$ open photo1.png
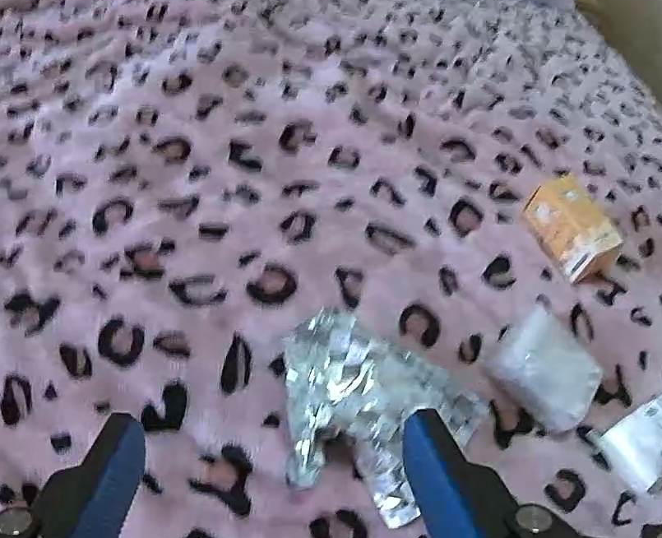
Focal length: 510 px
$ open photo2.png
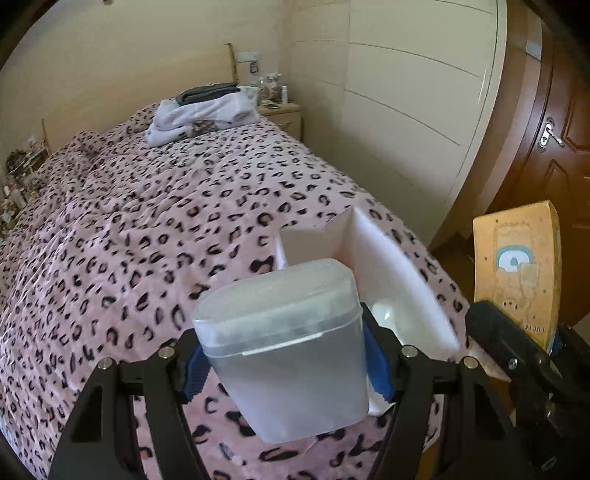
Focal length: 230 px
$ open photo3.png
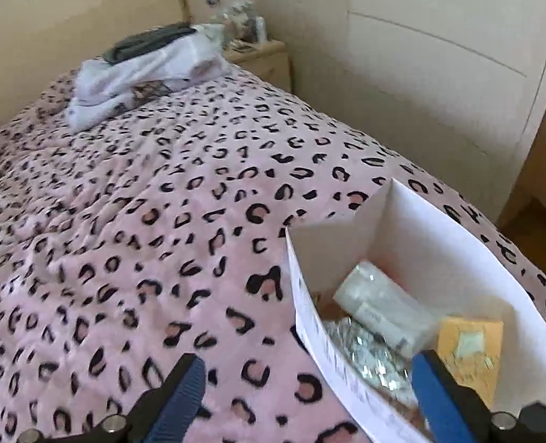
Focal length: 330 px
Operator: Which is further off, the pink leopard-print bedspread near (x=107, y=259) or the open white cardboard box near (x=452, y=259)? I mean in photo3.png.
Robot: The pink leopard-print bedspread
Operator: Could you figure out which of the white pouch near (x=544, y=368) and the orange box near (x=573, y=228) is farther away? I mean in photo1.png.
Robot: The orange box
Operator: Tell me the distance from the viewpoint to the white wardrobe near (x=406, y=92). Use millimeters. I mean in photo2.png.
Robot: Approximately 708 millimeters
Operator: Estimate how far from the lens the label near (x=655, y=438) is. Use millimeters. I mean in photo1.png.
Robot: Approximately 306 millimeters
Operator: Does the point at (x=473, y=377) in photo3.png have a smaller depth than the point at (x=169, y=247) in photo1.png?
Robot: Yes
